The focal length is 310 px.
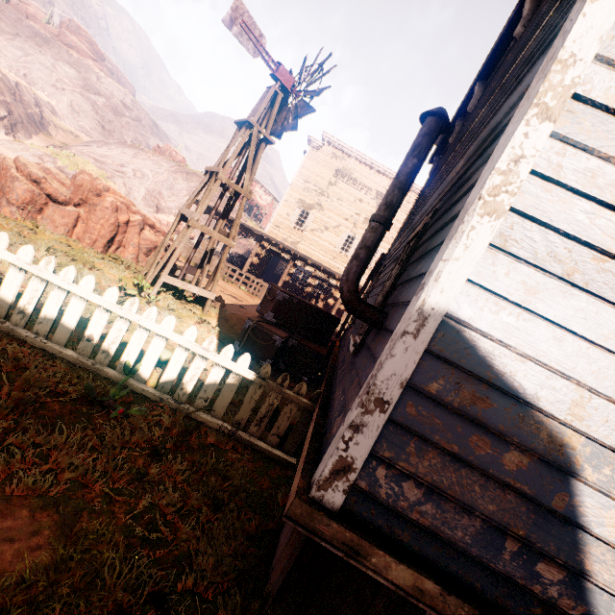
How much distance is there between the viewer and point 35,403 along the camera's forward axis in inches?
113

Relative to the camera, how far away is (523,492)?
62.7 inches

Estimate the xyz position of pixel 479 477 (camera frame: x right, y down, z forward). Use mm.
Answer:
(916, 901, 1634)

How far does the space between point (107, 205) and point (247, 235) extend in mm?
20475

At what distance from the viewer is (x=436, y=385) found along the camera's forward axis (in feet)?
5.41

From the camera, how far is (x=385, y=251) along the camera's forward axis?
23984 mm

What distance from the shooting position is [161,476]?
2.87 metres

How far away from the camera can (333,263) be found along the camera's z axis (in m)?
23.9

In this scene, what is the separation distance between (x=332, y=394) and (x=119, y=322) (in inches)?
104

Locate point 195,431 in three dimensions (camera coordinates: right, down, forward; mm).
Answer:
(-1293, 1438, 3553)

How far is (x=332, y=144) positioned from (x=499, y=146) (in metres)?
24.2

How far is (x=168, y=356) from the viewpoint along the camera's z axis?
194 inches

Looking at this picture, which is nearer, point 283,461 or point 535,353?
point 535,353

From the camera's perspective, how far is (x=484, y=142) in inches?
98.1

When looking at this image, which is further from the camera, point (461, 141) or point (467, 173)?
point (461, 141)

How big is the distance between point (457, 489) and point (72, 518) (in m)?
2.48

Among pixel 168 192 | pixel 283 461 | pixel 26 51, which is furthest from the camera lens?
pixel 26 51

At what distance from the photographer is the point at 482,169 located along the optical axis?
6.33 ft

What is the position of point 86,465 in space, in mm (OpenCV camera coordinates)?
(-1831, 1312, 2553)

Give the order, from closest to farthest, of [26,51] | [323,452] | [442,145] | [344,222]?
[323,452] < [442,145] < [344,222] < [26,51]

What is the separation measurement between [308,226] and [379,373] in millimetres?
22892

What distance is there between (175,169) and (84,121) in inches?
1336

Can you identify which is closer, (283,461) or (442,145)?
(283,461)
